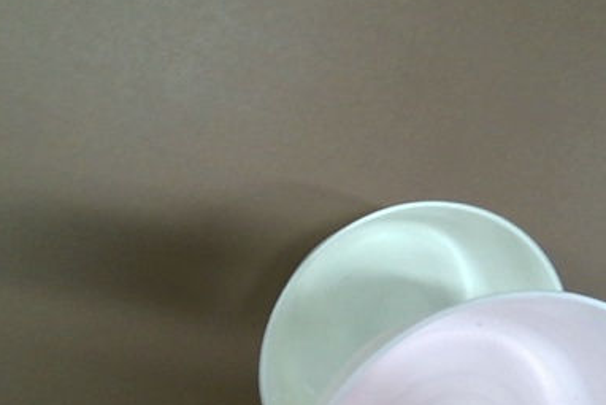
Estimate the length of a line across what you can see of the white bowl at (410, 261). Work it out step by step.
Physical size: about 12.3 cm
Edge pixels: (260, 383), (509, 221)
Size in the image = sqrt((509 - 260)^2 + (383 - 221)^2) = 297 px
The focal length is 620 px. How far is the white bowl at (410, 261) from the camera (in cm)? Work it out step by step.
Depth = focal length * physical size / size in the image = 620 * 12.3 / 297 = 25.7 cm
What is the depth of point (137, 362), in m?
0.25
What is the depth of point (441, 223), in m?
0.26
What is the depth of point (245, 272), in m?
0.25
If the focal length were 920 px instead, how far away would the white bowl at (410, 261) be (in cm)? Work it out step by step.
Depth = focal length * physical size / size in the image = 920 * 12.3 / 297 = 38.1 cm
